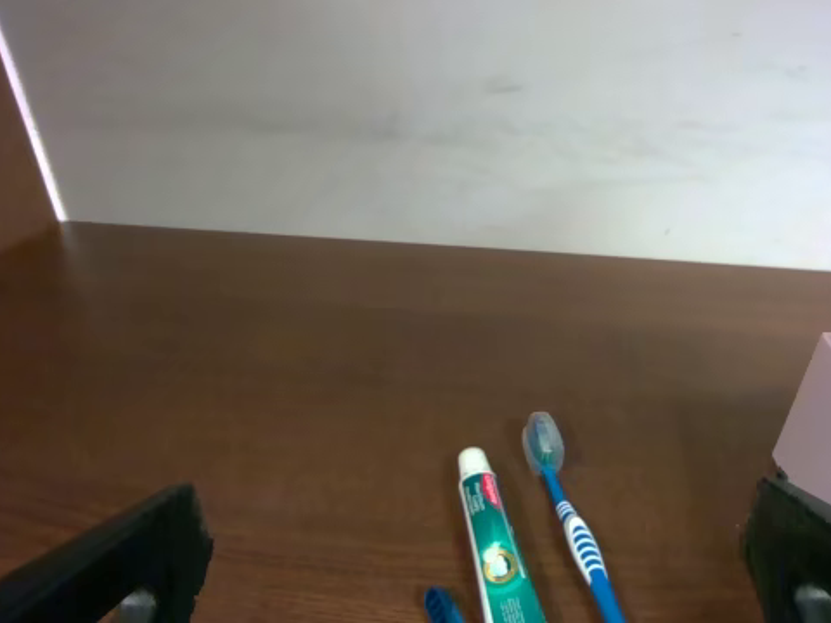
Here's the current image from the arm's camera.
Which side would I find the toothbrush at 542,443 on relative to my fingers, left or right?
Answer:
right
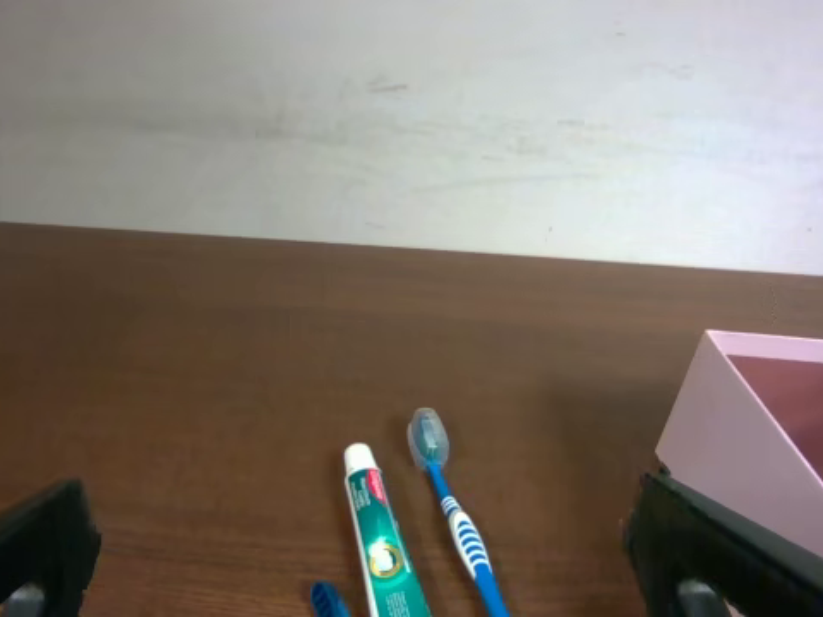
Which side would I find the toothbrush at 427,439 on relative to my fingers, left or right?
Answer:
right
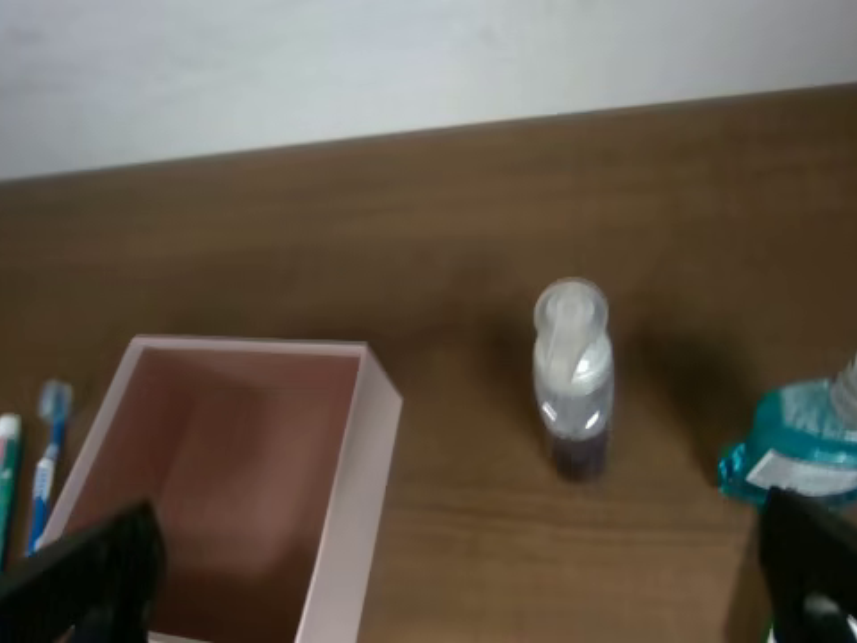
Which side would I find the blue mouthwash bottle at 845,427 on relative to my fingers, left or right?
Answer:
right
